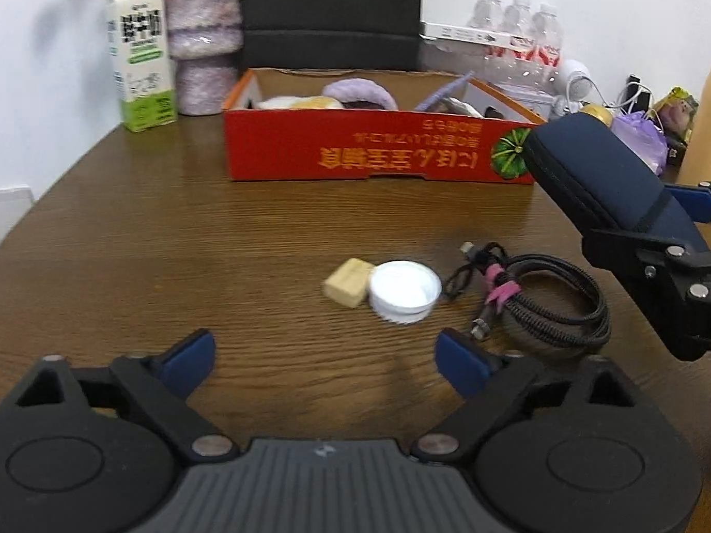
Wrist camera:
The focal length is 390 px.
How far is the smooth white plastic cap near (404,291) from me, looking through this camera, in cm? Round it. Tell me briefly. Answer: That's 21 centimetres.
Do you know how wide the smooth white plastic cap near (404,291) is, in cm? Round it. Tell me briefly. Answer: Best guess: 4 centimetres.
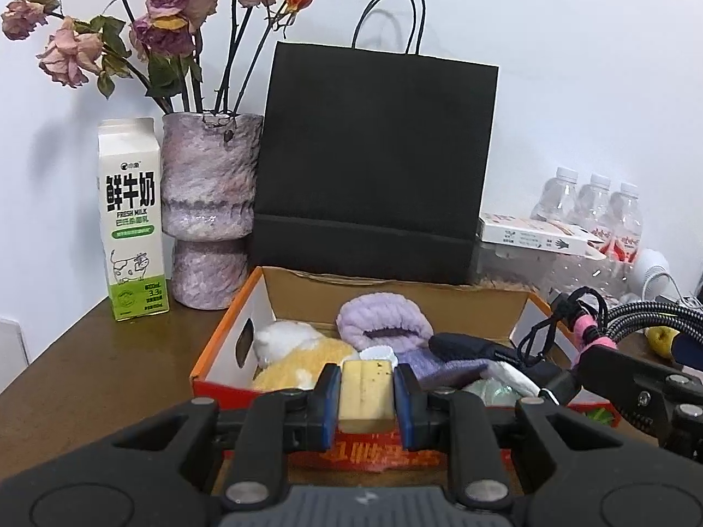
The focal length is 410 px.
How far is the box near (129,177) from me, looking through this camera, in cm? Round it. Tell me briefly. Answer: That's 38 centimetres.
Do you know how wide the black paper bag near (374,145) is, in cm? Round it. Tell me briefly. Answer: Best guess: 25 centimetres.
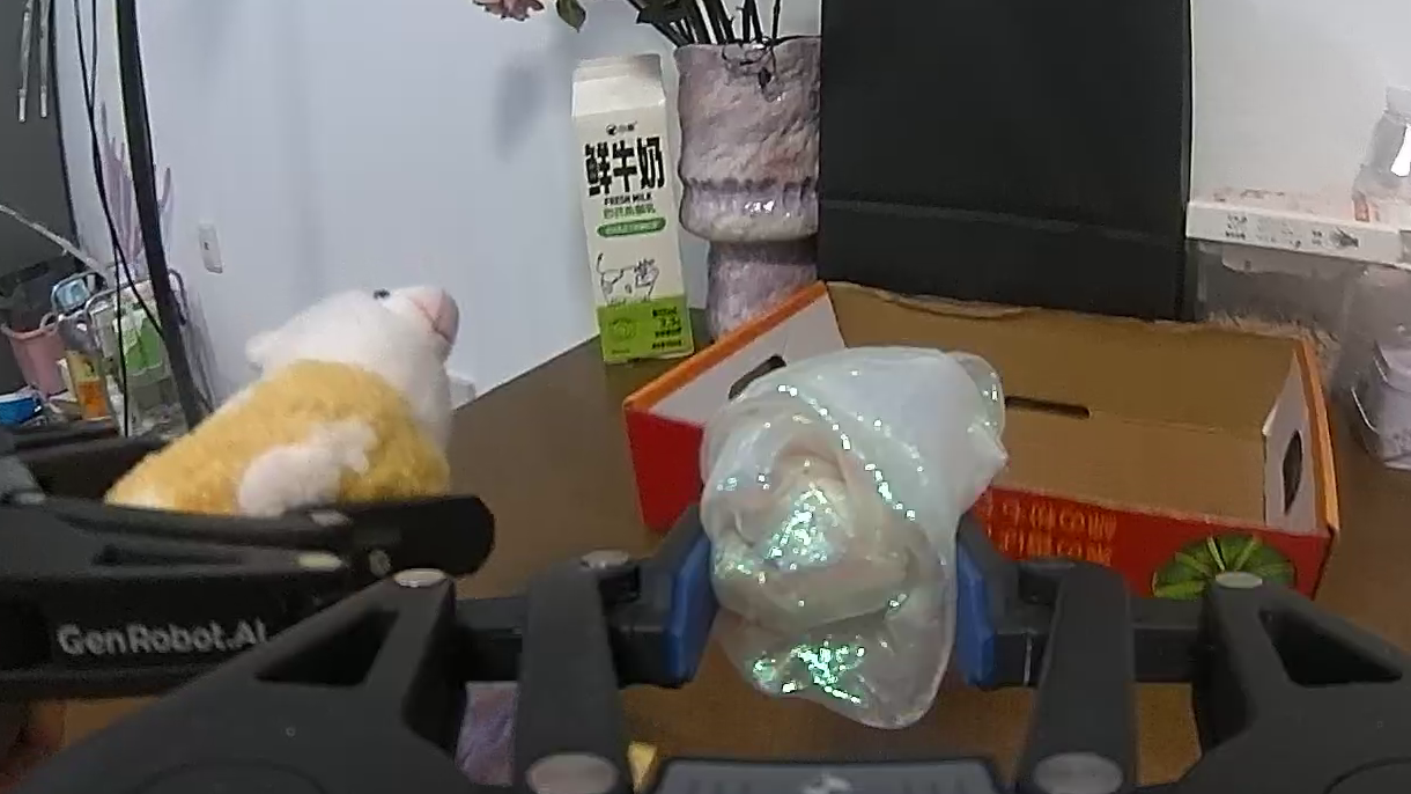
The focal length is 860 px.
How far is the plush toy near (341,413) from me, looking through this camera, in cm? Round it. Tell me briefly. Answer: That's 16 centimetres.
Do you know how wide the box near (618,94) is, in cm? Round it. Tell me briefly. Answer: Best guess: 7 centimetres.
